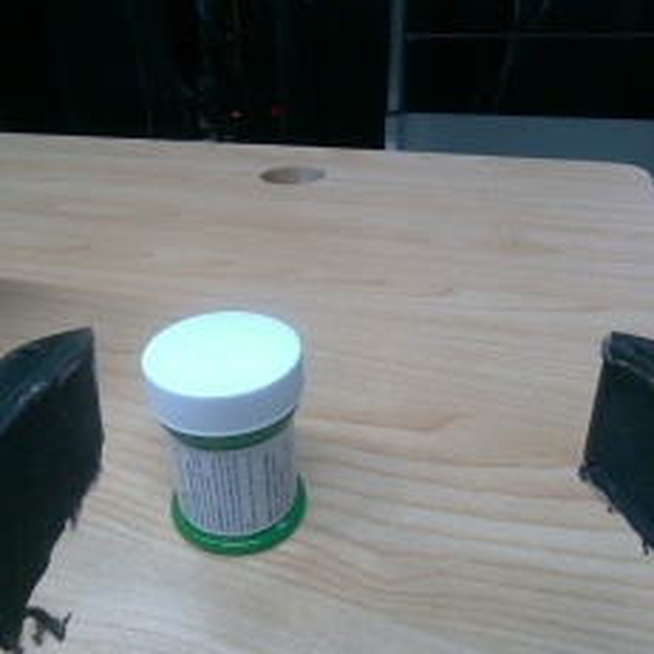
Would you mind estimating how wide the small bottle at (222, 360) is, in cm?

Roughly 3.2 centimeters.

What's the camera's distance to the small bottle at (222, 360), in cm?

About 15.2 centimeters.

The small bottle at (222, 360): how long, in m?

Around 0.065 meters, longest side.

